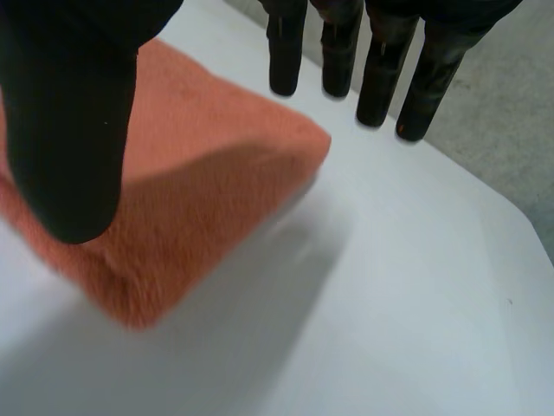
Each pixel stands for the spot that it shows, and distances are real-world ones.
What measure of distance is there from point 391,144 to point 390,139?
0.68 inches

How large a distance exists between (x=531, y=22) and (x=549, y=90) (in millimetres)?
106

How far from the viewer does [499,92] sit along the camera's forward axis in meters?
0.56

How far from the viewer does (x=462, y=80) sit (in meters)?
0.57

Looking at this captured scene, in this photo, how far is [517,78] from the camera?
1.769 ft

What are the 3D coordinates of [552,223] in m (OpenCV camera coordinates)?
(0.494, 0.032, 0.598)

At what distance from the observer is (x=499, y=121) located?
571 millimetres

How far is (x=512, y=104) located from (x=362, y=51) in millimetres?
263

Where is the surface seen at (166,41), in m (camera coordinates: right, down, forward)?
(-0.115, -0.176, 0.364)

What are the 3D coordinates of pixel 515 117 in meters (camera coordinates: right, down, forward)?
(0.401, -0.145, 0.560)

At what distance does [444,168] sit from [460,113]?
123 mm

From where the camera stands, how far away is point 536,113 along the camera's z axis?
1.794 feet

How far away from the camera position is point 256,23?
670 millimetres

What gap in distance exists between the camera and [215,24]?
517 millimetres

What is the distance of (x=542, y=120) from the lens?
1.796 ft

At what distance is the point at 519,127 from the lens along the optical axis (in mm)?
563

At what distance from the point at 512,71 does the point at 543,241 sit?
31.0 cm
